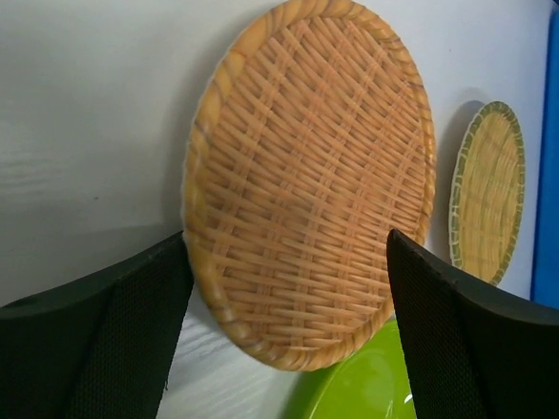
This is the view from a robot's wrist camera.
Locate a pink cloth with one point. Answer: Not in view.
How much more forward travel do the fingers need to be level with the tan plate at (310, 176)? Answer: 37 mm.
